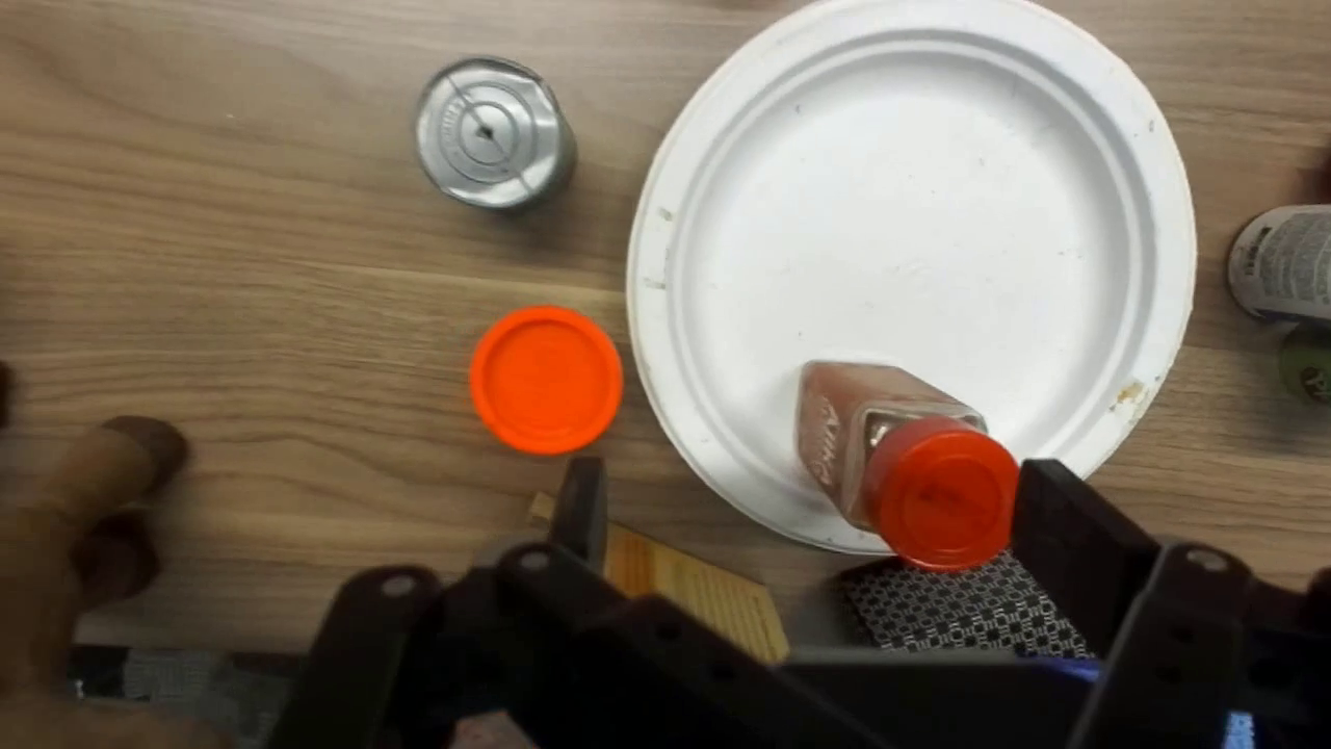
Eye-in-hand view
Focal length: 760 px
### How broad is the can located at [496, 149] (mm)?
45

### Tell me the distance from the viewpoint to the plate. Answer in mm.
305

